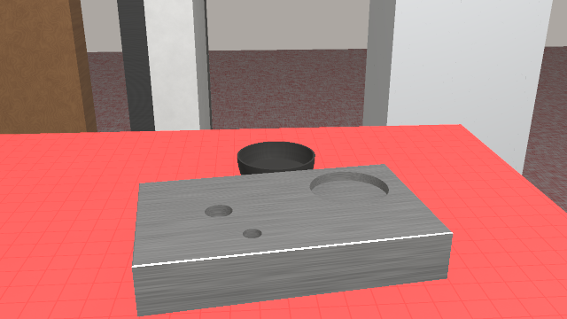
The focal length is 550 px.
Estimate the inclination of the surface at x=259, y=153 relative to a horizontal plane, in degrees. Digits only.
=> 80
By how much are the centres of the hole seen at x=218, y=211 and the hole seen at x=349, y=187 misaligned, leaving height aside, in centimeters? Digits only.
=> 7.5
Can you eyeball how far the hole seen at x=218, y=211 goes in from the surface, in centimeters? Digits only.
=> 0.7
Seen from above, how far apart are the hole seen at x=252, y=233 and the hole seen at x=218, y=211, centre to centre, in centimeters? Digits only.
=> 2.9
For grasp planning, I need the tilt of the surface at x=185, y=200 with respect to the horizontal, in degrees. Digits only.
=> 0
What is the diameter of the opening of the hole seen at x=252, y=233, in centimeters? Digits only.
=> 0.9
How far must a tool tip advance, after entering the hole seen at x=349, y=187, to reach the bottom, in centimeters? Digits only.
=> 0.5
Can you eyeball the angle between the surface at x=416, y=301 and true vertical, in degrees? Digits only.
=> 90
